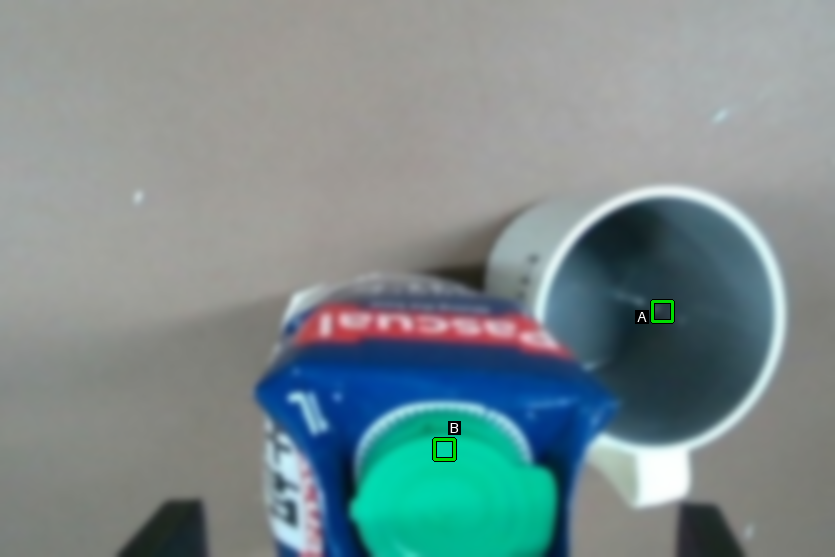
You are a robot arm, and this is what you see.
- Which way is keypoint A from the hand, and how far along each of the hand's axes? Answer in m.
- Right 0.079 metres, up 0.022 metres, forward 0.165 metres
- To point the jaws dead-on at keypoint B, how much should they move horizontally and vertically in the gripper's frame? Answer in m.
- Right 0.003 metres, up 0.036 metres
